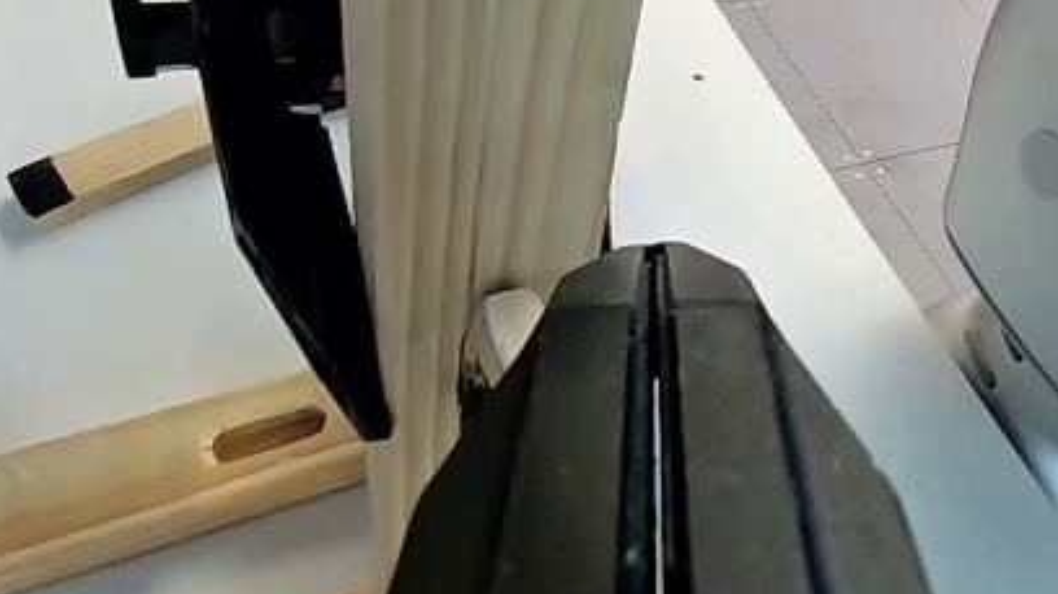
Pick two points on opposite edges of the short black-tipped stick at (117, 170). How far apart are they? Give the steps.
Real span ≈ 2.2 cm
Opposite edges: (103, 137), (128, 194)
Span in pixels = √((128 − 103)² + (194 − 137)²) = 62 px
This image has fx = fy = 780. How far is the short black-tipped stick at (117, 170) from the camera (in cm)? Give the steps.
Depth = focal length × real span ÷ span in pixels = 780 × 2.2 ÷ 62 = 27.7 cm
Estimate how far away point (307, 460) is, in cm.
22.4
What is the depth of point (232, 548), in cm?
21.8
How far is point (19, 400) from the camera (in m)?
0.243
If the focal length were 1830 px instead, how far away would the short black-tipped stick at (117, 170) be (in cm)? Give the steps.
Depth = focal length × real span ÷ span in pixels = 1830 × 2.2 ÷ 62 = 64.9 cm
